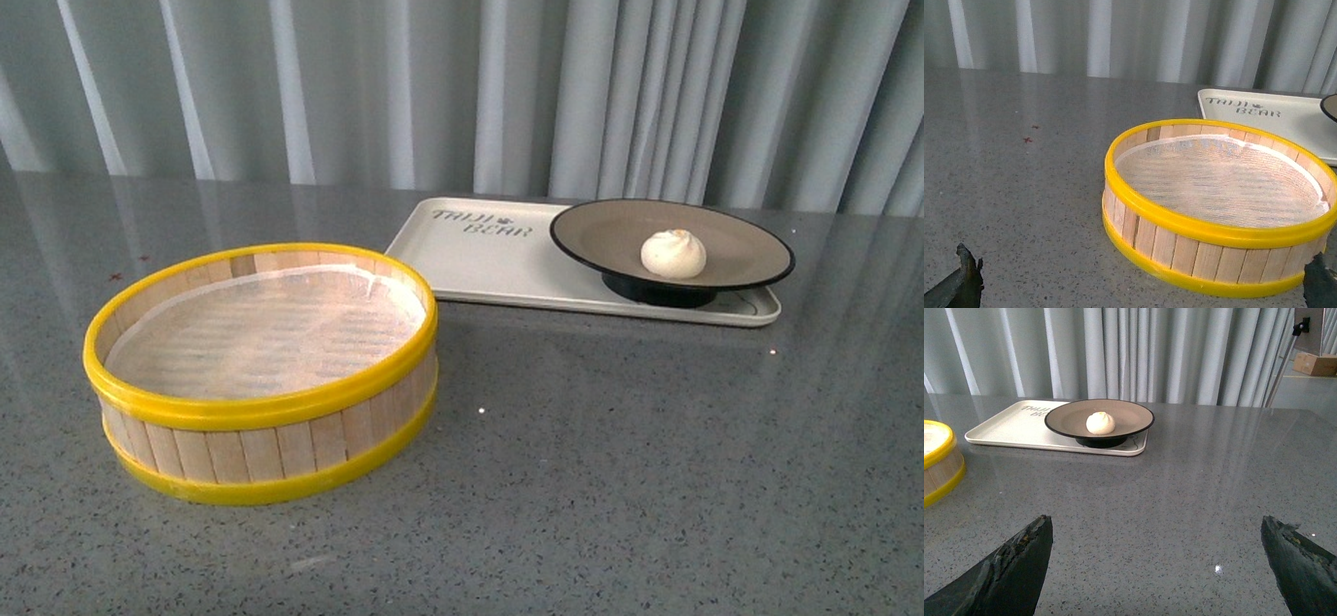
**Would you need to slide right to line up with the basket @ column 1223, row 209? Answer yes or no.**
Yes

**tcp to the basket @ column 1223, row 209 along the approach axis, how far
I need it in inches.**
9.2

